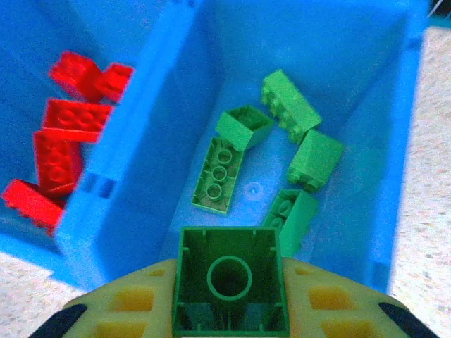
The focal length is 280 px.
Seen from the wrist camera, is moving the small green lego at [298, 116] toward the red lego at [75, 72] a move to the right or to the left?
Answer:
left
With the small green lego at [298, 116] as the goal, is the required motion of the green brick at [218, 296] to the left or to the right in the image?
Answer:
right
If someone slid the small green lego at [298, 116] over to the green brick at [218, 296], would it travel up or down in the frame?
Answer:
down
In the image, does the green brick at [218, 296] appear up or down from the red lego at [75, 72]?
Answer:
down
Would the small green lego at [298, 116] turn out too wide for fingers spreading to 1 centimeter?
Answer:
yes
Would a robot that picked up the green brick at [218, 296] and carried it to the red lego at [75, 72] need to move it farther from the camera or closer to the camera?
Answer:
farther
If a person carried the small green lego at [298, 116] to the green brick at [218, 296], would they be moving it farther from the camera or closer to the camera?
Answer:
closer
